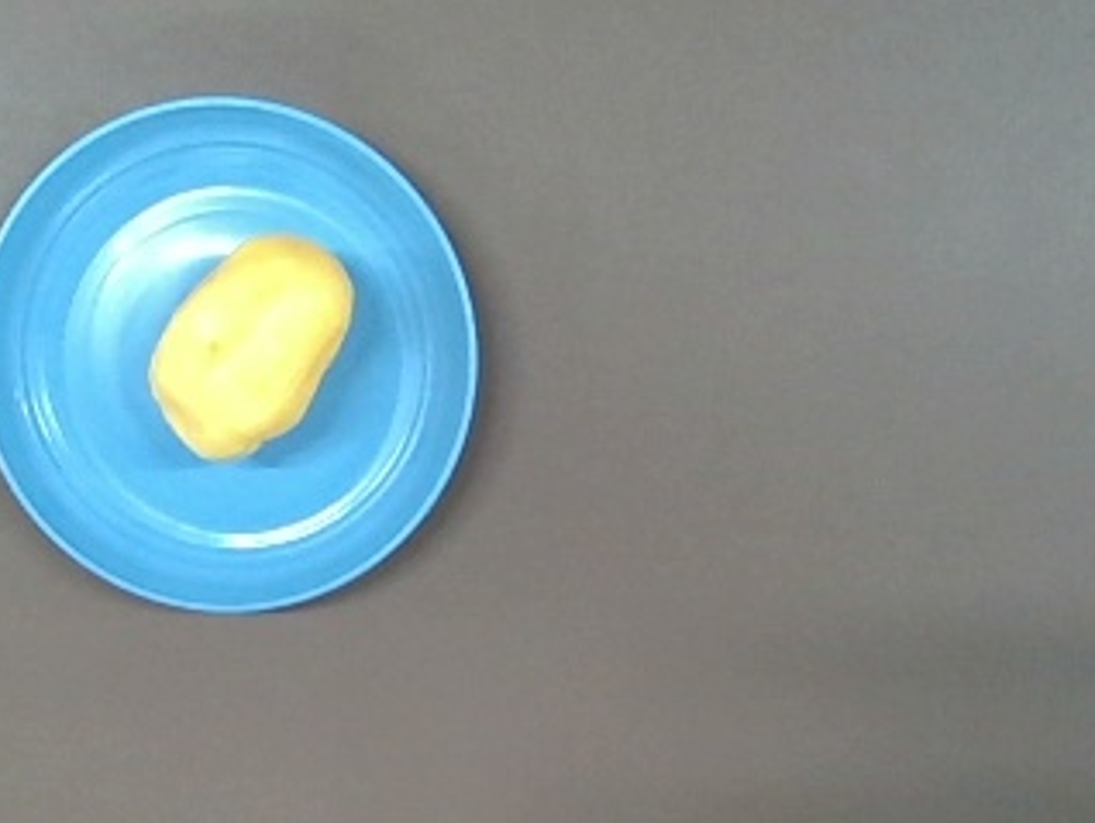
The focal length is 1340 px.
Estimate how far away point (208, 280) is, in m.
0.502
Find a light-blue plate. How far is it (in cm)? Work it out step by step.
Location: (173, 184)
Edges: (225, 98), (225, 611)
Span in the image = 611 - 98 = 513 px
Physical span ≈ 20.1 cm
Distance = focal length × physical span / span in the image = 1340 × 20.1 / 513 = 52.5 cm
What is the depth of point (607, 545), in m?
0.554
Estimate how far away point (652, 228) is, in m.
0.529
